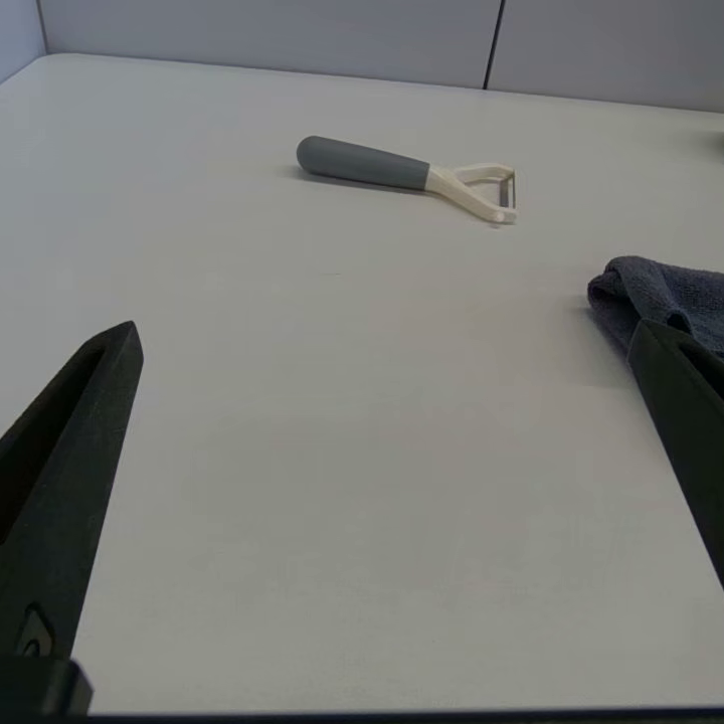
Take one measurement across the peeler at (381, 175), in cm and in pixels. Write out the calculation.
True size ~ 14.2 cm
Edge pixels: (298, 162), (514, 196)
Size in pixels = sqrt((514 - 298)**2 + (196 - 162)**2) = 219 px
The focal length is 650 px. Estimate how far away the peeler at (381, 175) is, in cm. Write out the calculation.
Depth = focal length * true size / size in pixels = 650 * 14.2 / 219 = 42.1 cm
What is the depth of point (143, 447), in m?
0.24
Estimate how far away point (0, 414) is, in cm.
24.7
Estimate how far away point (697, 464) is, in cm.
9.8
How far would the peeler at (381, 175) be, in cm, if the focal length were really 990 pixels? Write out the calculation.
Depth = focal length * true size / size in pixels = 990 * 14.2 / 219 = 64.2 cm
